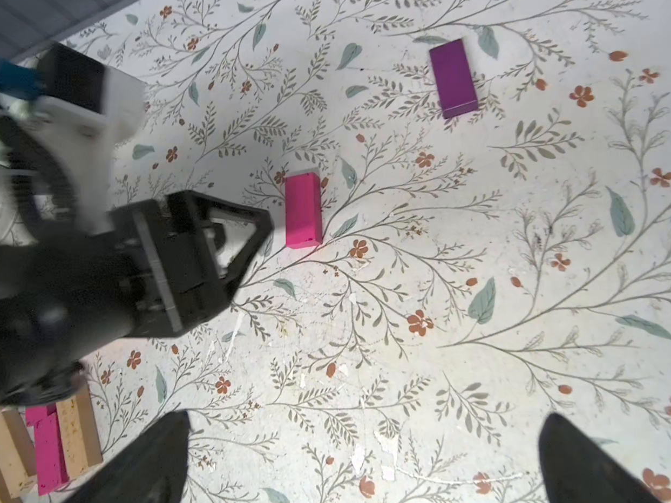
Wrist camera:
Operator: Would pulling the pink block at column 304, row 235 toward the purple block at column 455, row 88 mean dragging it to the right in the image?
(A) no
(B) yes
Robot: B
Operator: Starting a slow upward pan at the bottom of the picture, which would a viewer see before the other: the purple block at column 455, row 88 or the pink block at column 304, row 235?
(A) the purple block
(B) the pink block
Robot: B
Operator: If the photo were rotated 90 degrees clockwise, would the purple block at column 455, row 88 appear below or above the pink block at column 304, row 235?
(A) below
(B) above
Robot: A
Operator: Measuring distance in pixels from the image's bottom edge, which of the purple block at column 455, row 88 or the pink block at column 304, row 235 is farther?
(A) the pink block
(B) the purple block
Robot: B
